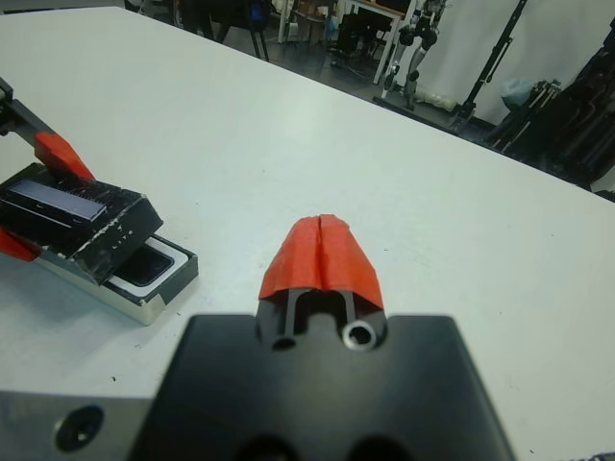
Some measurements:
The distance between the lens and the box located at (153,289) is 17.4 cm.
Pixel (220,108) and pixel (172,240) sit about 27.7 cm from each other.
From the look of it, pixel (492,326) is 24.5 cm from the camera.
The distance between the lens and pixel (172,240) is 23.2 cm.
Looking through the camera, pixel (333,60) is about 371.8 cm away.
In camera coordinates, pixel (465,168) has a depth of 46.2 cm.
Measured from the camera, pixel (344,17) is 352.8 cm away.
